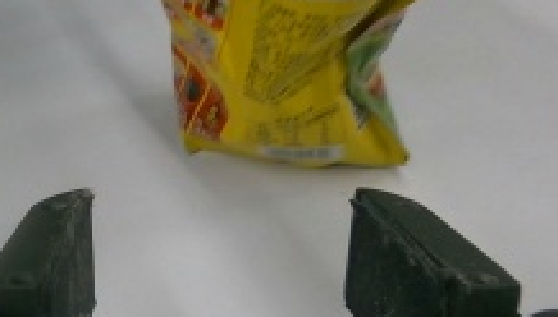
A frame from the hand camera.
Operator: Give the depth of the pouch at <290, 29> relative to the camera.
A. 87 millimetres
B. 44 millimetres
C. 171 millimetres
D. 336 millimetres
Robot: C. 171 millimetres
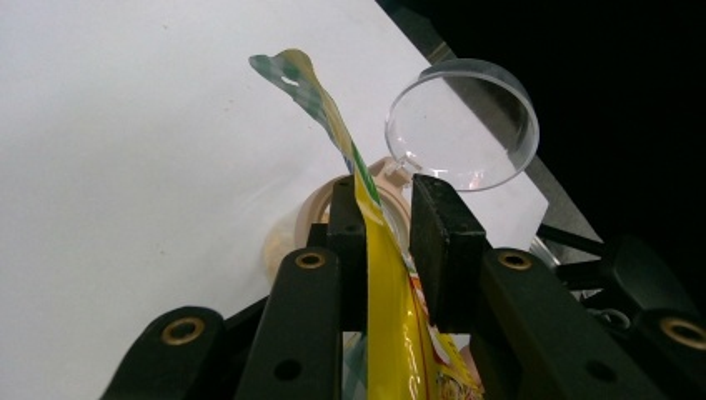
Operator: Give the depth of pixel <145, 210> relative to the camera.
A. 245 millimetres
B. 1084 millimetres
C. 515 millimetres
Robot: A. 245 millimetres
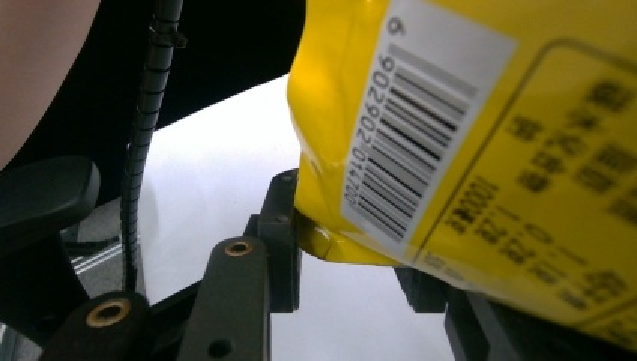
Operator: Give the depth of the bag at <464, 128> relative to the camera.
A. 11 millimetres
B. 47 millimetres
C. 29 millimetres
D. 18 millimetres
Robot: B. 47 millimetres
